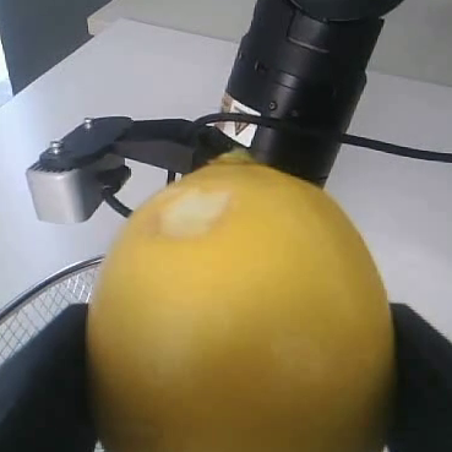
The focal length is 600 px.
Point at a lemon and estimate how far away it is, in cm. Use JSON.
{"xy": [240, 337], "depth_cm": 8.7}
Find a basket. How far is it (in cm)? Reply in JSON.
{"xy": [23, 319], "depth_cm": 36.8}
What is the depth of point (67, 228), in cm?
51.1
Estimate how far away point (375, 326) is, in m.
0.097
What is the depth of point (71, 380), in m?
0.097
